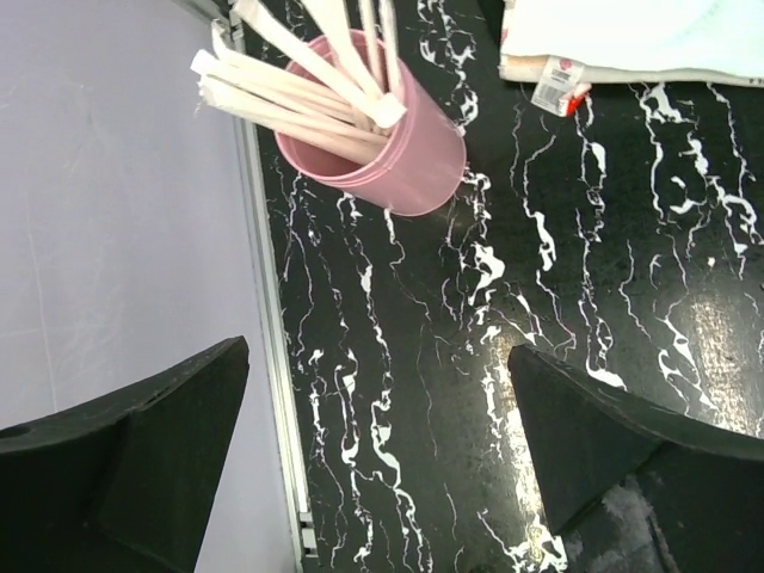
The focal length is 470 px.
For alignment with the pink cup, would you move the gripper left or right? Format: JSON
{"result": "right"}

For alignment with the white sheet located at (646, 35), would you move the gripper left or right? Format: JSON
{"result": "right"}

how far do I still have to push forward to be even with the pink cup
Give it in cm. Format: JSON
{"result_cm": 22.0}

